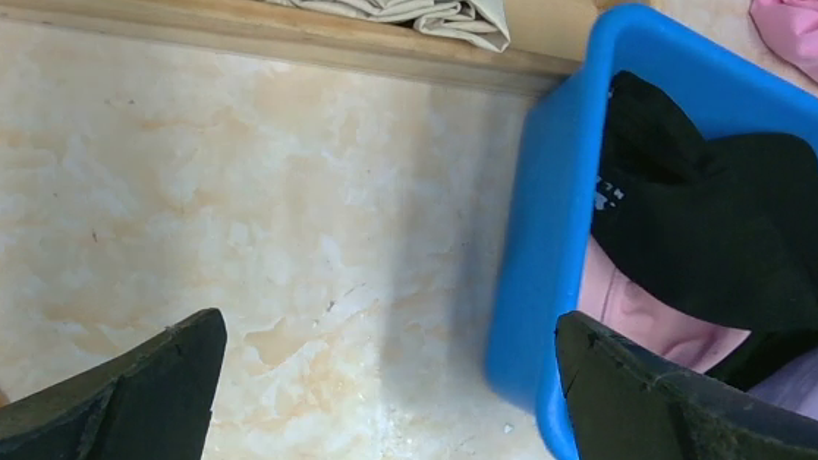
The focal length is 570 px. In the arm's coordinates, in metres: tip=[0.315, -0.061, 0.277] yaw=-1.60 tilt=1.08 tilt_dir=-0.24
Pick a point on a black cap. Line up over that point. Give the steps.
Black cap: pixel (710, 230)
Where the gripper would land: (259, 340)
Offset right in the picture: about 0.294 m
Offset up in the picture: about 0.074 m
Picture right, in the arm's axes = (cos(yaw), sin(yaw)) = (cos(-1.60), sin(-1.60)) = (-0.029, -1.000)
Picture up, in the arm's axes = (-sin(yaw), cos(yaw)) = (1.000, -0.029)
Move = offset right * picture right + offset up * picture up = 0.294 * (-0.029, -1.000) + 0.074 * (1.000, -0.029) = (0.065, -0.296) m
New position = tip + move = (0.315, -0.061) + (0.065, -0.296) = (0.380, -0.357) m
Length of the move = sqrt(0.065^2 + (-0.296)^2) = 0.303 m
Lined up before the move (within 0.02 m)? 0.303 >= 0.02, so no
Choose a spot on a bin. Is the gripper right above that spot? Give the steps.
Bin: pixel (556, 267)
Where the gripper would land: (259, 340)
Offset right in the picture: about 0.152 m
Offset up in the picture: about 0.040 m
Picture right, in the arm's axes = (cos(yaw), sin(yaw)) = (cos(-1.60), sin(-1.60)) = (-0.029, -1.000)
Picture up, in the arm's axes = (-sin(yaw), cos(yaw)) = (1.000, -0.029)
Move = offset right * picture right + offset up * picture up = 0.152 * (-0.029, -1.000) + 0.040 * (1.000, -0.029) = (0.036, -0.153) m
New position = tip + move = (0.315, -0.061) + (0.036, -0.153) = (0.351, -0.214) m
Length of the move = sqrt(0.036^2 + (-0.153)^2) = 0.157 m
Lined up (within 0.02 m)? 0.157 >= 0.02, so no
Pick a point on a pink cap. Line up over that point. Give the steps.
Pink cap: pixel (636, 318)
Where the gripper would land: (259, 340)
Offset right in the picture: about 0.315 m
Offset up in the picture: about 0.018 m
Picture right, in the arm's axes = (cos(yaw), sin(yaw)) = (cos(-1.60), sin(-1.60)) = (-0.029, -1.000)
Picture up, in the arm's axes = (-sin(yaw), cos(yaw)) = (1.000, -0.029)
Move = offset right * picture right + offset up * picture up = 0.315 * (-0.029, -1.000) + 0.018 * (1.000, -0.029) = (0.009, -0.316) m
New position = tip + move = (0.315, -0.061) + (0.009, -0.316) = (0.324, -0.377) m
Length of the move = sqrt(0.009^2 + (-0.316)^2) = 0.316 m
Lined up before the move (within 0.02 m)? 0.316 >= 0.02, so no
